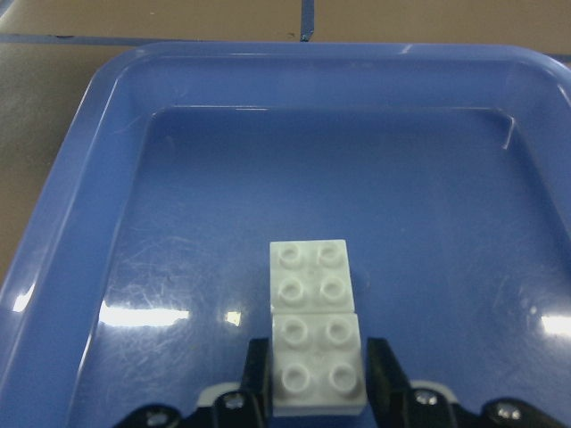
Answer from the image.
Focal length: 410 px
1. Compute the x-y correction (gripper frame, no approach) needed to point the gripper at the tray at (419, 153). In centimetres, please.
right 6.2, up 8.3
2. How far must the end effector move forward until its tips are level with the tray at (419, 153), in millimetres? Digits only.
81
